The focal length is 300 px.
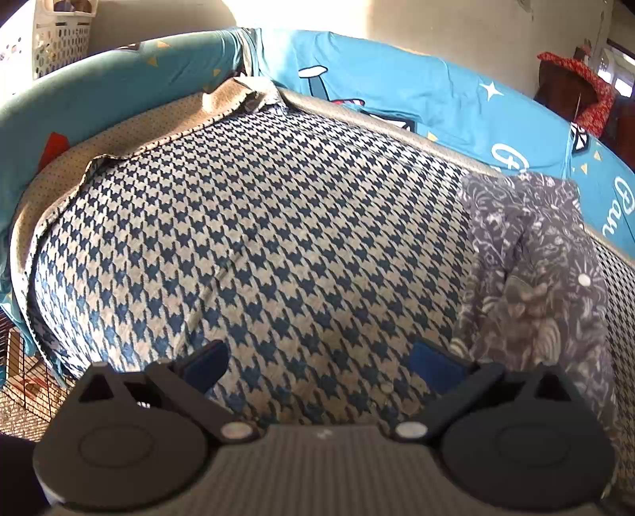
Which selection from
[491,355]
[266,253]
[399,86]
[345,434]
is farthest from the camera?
[399,86]

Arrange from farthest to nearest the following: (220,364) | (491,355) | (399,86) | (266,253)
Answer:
(399,86), (266,253), (491,355), (220,364)

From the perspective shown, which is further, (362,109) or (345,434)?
(362,109)

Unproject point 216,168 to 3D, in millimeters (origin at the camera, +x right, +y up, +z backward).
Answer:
(-130, 128, -327)

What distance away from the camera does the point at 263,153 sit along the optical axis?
37.0 cm

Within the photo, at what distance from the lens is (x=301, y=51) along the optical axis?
465mm

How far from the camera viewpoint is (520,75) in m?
0.989

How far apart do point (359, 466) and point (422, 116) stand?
54.4cm

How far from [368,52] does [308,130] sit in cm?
21.4

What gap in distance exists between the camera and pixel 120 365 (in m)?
0.181

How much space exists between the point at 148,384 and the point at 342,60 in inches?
23.20

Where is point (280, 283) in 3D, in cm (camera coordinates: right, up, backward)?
(-3.5, -0.8, -23.6)

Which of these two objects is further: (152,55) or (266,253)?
(152,55)

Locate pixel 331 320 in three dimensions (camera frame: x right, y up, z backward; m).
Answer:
(0.006, -0.035, -0.221)

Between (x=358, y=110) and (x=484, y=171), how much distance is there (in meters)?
0.251

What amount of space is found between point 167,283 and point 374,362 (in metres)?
0.172

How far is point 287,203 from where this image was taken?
31.0 cm

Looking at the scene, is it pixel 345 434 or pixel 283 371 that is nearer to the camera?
pixel 345 434

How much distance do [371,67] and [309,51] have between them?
0.130 meters

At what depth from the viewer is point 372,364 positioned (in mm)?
203

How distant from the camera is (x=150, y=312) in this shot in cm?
19.8

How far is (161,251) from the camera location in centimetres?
23.1

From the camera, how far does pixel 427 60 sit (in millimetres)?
415
